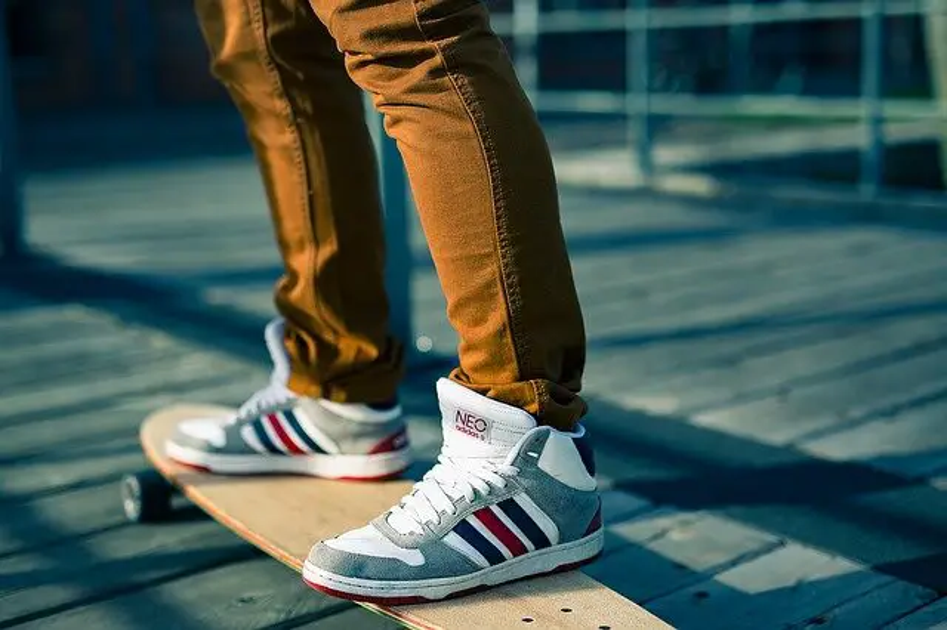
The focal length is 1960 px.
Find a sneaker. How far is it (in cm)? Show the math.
Location: (472, 512)
Endpoints: (318, 589), (591, 453)
Size in pixels = sqrt((591 - 318)^2 + (589 - 453)^2) = 305 px
Actual size: about 28.8 cm
Depth = focal length * actual size / size in pixels = 1960 * 28.8 / 305 = 185.1 cm
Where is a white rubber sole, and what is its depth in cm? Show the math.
Location: (462, 581)
Endpoints: (314, 587), (601, 549)
Size in pixels = sqrt((601 - 314)^2 + (587 - 549)^2) = 290 px
Actual size: about 27.2 cm
Depth = focal length * actual size / size in pixels = 1960 * 27.2 / 290 = 183.8 cm
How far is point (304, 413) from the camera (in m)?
2.18
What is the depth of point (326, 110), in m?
2.11
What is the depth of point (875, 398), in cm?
271.4
